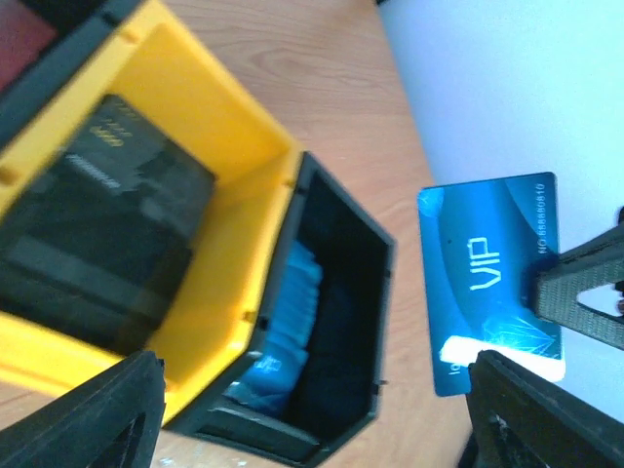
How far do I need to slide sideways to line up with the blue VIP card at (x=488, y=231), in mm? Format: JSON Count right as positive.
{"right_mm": 70}

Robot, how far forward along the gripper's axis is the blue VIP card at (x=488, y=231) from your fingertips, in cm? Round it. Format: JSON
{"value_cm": 7}

